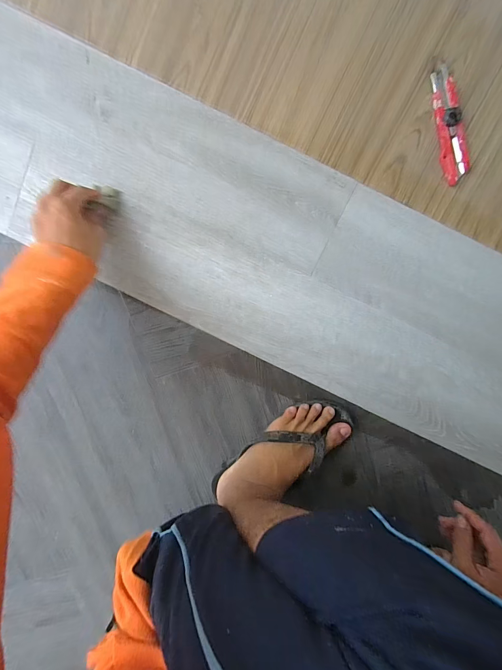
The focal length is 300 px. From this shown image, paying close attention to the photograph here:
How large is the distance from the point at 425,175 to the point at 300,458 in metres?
0.460

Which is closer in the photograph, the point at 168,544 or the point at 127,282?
the point at 168,544

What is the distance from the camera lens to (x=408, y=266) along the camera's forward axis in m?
0.465

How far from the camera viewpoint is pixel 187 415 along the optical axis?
1.702ft

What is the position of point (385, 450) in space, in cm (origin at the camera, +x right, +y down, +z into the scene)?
(22.8, 19.5, 51.4)

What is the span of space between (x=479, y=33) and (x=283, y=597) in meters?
0.681

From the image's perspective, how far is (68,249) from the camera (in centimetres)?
39.0

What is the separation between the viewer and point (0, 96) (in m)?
0.459

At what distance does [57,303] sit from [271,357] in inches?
12.05

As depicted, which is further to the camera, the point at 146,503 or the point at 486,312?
the point at 146,503

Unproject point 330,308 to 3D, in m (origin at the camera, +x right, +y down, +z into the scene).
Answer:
(0.125, -0.042, 0.478)

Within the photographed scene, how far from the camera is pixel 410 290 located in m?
0.471

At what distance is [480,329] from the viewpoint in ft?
1.563

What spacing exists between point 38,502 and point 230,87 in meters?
0.768

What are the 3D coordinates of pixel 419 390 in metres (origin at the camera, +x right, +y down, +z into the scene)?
(0.274, 0.090, 0.494)

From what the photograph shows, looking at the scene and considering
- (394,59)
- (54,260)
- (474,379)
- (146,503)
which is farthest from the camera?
(146,503)

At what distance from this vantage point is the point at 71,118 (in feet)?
1.497

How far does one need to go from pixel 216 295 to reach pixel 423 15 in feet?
1.561

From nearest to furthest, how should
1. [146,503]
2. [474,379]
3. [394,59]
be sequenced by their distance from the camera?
[394,59], [474,379], [146,503]

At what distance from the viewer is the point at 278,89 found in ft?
1.437

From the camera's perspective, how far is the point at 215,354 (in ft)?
1.642

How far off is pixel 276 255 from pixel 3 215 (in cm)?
43.7

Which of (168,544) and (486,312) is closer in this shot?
(168,544)
